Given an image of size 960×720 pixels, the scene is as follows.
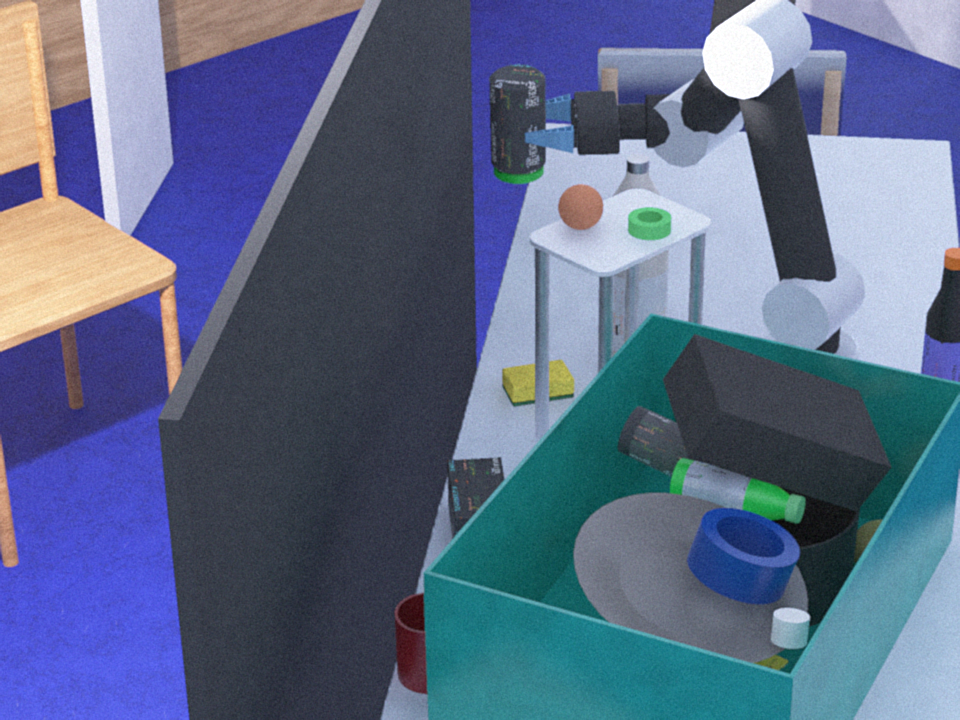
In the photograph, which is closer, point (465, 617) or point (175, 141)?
point (465, 617)

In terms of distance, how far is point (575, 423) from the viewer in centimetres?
260.0

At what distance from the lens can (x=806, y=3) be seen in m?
6.216

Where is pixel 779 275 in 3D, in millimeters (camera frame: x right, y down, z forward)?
(400, -113, 3008)

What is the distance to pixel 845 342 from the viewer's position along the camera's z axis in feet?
10.060

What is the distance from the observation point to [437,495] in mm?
3657

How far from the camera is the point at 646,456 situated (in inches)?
102.80

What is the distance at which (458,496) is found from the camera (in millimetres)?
2696

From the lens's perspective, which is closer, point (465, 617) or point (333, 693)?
point (465, 617)

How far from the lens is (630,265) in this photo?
272.6 centimetres

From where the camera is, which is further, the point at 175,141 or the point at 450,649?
the point at 175,141

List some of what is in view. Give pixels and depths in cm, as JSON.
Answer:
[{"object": "ball", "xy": [580, 207], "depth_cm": 276.2}, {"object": "sponge", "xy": [525, 383], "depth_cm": 299.5}]

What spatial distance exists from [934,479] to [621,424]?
398 mm

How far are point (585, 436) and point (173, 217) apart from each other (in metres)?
2.731

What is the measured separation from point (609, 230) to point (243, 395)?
0.695m

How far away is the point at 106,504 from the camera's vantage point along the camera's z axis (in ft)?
13.741

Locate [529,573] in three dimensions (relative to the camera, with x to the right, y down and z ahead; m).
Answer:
(0.057, 0.244, 2.571)

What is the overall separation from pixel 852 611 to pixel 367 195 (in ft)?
2.963
